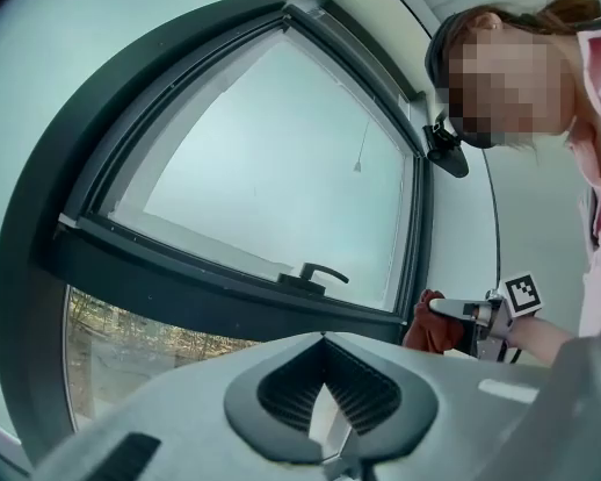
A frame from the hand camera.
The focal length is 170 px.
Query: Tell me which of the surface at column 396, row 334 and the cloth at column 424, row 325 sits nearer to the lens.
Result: The nearer one is the cloth at column 424, row 325.
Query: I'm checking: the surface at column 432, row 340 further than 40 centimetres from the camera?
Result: No
